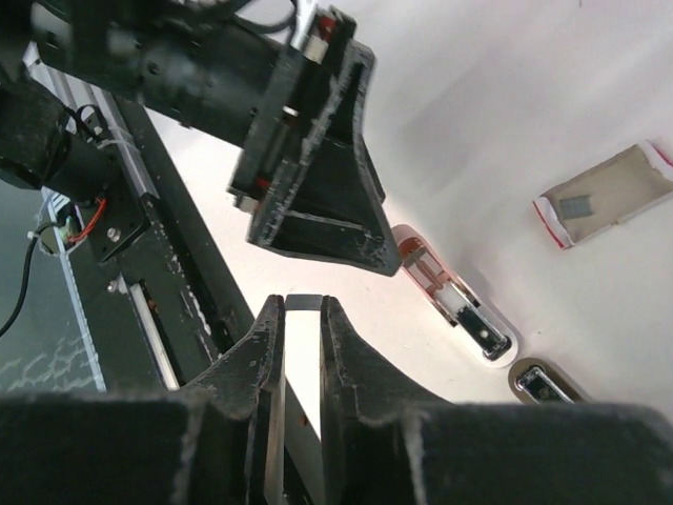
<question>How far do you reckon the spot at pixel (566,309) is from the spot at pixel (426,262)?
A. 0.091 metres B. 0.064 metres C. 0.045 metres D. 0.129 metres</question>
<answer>A</answer>
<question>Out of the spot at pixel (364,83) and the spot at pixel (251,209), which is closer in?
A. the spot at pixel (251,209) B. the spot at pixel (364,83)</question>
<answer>B</answer>
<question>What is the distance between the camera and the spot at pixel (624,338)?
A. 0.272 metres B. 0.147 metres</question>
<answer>A</answer>
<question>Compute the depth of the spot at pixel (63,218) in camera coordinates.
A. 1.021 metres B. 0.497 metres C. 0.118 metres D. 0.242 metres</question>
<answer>B</answer>
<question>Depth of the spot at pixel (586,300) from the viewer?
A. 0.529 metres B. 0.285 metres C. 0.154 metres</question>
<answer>B</answer>
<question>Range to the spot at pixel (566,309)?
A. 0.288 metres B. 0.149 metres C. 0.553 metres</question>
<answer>A</answer>
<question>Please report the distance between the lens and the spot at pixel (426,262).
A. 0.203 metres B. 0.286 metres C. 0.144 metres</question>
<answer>B</answer>
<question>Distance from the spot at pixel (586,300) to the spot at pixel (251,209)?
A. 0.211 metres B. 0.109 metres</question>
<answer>A</answer>
